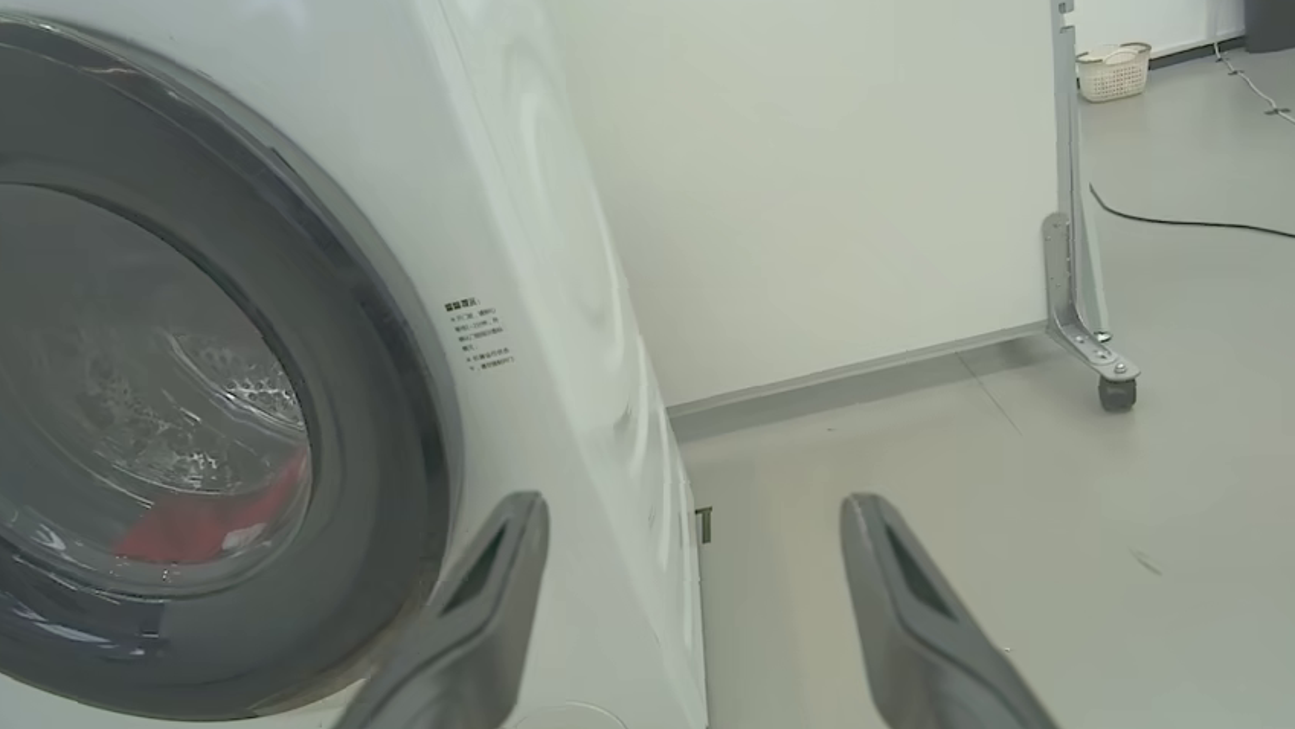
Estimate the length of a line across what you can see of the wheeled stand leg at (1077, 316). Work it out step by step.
Physical span ≈ 24.2 cm
Edges: (1043, 240), (1121, 411)
Span in pixels = √((1121 - 1043)² + (411 - 240)²) = 188 px
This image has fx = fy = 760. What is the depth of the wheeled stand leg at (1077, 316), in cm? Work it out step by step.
Depth = focal length × physical span / span in pixels = 760 × 24.2 / 188 = 97.8 cm
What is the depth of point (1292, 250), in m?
1.155
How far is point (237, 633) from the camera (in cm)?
49.5
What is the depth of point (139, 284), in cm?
46.5
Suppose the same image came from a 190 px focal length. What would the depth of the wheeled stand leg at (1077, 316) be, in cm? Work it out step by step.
Depth = focal length × physical span / span in pixels = 190 × 24.2 / 188 = 24.5 cm
